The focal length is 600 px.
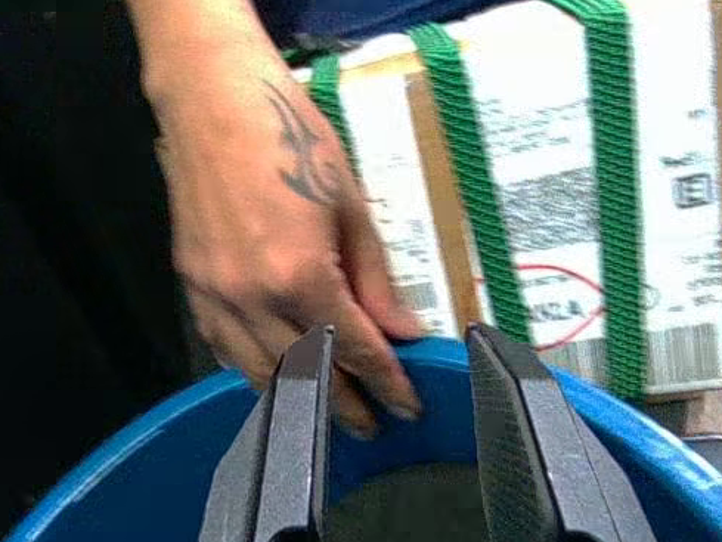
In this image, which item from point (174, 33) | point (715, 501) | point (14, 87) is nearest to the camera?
point (715, 501)

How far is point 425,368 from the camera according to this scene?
23.3cm

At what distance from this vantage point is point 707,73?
21.7 cm

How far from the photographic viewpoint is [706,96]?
0.219m

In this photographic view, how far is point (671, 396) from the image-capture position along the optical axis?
26.5 cm

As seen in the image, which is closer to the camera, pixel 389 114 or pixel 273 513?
pixel 273 513

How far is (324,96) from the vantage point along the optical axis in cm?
23.3

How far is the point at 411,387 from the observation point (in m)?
0.237

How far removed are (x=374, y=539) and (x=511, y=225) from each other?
0.473 ft

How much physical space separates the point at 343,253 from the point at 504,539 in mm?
142

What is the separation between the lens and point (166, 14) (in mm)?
217

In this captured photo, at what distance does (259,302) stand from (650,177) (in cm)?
15.4

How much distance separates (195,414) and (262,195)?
0.112 meters

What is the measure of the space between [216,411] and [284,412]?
19.1 cm

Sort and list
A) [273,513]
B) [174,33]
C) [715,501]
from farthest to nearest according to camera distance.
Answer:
[174,33] → [715,501] → [273,513]

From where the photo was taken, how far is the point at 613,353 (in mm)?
260

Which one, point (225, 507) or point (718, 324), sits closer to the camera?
point (225, 507)

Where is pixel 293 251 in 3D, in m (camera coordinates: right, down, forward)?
(-0.022, -0.006, 0.195)

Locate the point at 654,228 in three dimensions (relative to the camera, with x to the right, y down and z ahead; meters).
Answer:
(0.115, -0.017, 0.237)

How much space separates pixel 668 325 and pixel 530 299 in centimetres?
5.7

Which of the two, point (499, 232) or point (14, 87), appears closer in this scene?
point (499, 232)

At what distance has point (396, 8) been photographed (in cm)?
43.5

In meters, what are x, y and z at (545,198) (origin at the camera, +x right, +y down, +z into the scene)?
(0.073, -0.029, 0.238)
